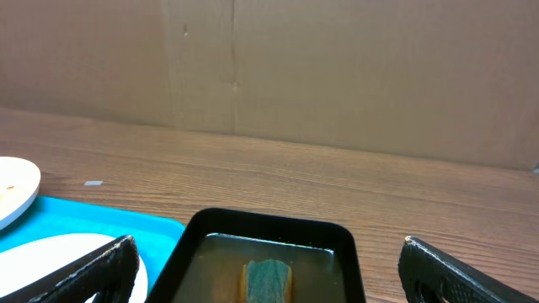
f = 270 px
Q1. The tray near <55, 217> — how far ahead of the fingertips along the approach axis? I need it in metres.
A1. 0.22 m.

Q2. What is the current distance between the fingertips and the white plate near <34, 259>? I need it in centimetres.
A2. 32 cm.

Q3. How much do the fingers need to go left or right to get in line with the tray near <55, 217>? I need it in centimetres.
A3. Left: 28 cm.

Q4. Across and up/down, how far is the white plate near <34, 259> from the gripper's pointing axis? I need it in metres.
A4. Left: 0.24 m / down: 0.15 m.

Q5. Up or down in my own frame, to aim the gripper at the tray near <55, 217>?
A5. Down.

